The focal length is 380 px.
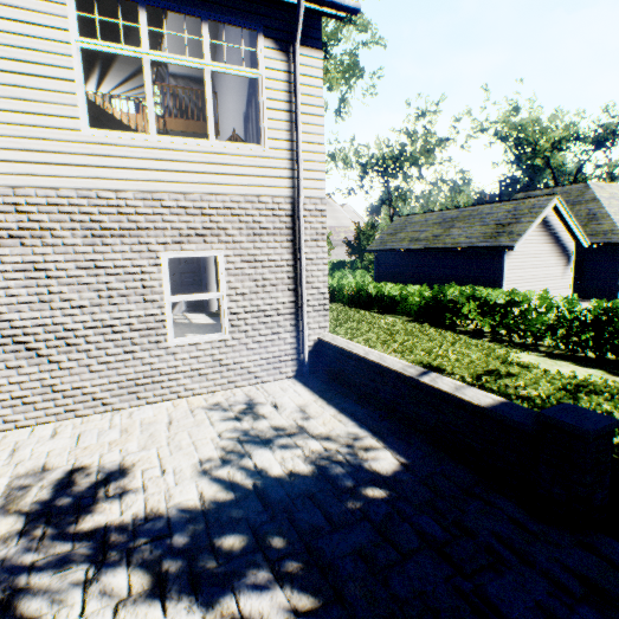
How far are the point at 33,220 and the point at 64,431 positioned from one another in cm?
309

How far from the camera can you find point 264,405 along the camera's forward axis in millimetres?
6301

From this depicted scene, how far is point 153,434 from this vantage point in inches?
213

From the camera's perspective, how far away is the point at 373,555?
315 centimetres

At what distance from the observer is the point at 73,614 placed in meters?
2.73

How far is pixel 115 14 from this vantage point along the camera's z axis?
669cm

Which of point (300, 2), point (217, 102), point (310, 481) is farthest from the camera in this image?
point (217, 102)

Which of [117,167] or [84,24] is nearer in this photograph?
[117,167]

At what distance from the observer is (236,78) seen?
444 inches

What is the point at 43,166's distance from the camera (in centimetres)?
546

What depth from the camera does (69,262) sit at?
226 inches

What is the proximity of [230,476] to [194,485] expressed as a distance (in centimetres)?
39

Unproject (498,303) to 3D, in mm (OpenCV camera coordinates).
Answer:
(6978, -217, 13876)

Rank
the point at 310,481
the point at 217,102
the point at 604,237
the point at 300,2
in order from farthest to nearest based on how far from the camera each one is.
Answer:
the point at 604,237 > the point at 217,102 > the point at 300,2 > the point at 310,481

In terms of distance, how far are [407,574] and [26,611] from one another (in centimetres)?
282

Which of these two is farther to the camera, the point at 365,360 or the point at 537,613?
the point at 365,360

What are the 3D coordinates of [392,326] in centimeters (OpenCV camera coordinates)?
(329, 66, 1501)

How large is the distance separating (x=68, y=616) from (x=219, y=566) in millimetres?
1059

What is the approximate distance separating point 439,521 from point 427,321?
48.0 feet

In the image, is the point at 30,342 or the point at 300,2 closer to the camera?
the point at 30,342

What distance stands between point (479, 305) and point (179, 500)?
13678 mm

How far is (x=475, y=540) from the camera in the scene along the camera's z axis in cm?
327

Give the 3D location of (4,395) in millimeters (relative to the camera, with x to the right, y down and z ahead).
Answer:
(-4474, 1267, 5607)
